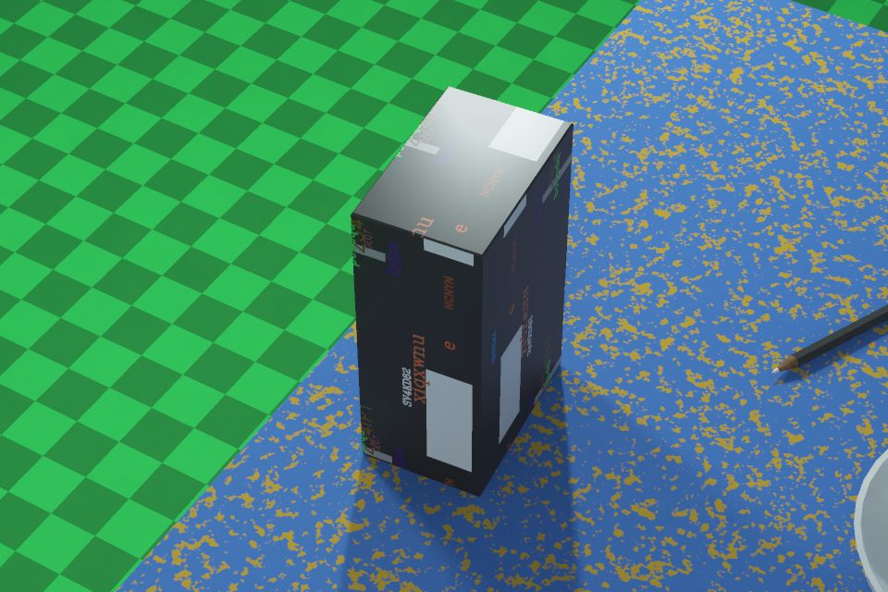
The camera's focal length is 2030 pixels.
How long is the box physically (millimeters)? 188
The box is how far from the camera (millimeters)? 873
